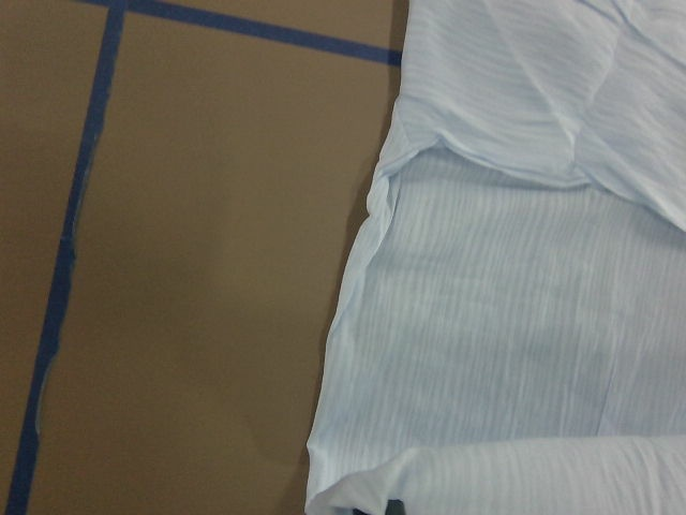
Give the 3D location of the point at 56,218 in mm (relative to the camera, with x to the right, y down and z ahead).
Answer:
(-150, -22, 259)

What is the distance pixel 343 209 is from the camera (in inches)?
11.26

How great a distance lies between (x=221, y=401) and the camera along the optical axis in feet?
0.86

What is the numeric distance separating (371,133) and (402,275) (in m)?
0.09

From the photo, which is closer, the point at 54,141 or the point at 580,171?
the point at 54,141

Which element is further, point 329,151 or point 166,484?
point 329,151

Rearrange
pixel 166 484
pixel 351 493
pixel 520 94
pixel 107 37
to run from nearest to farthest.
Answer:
1. pixel 351 493
2. pixel 166 484
3. pixel 107 37
4. pixel 520 94

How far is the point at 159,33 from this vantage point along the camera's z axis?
27.9 cm

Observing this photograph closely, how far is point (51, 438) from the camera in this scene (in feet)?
0.81

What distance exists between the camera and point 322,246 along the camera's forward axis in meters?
0.28

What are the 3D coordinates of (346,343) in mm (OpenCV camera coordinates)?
(2, 46, 277)

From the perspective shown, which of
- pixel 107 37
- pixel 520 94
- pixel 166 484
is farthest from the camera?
pixel 520 94

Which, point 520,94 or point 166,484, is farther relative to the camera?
point 520,94

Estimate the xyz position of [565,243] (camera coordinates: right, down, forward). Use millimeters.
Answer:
(137, -11, 307)

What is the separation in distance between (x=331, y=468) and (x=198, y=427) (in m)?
0.07

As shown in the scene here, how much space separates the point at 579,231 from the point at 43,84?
31.8cm

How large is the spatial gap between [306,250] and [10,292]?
0.499 feet

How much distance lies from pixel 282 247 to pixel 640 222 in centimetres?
22.7

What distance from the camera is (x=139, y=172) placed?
269 mm

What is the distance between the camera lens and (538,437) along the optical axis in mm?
289

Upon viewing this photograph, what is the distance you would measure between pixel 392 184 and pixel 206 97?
116mm

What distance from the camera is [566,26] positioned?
32.1 cm

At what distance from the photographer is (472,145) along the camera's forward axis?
298mm
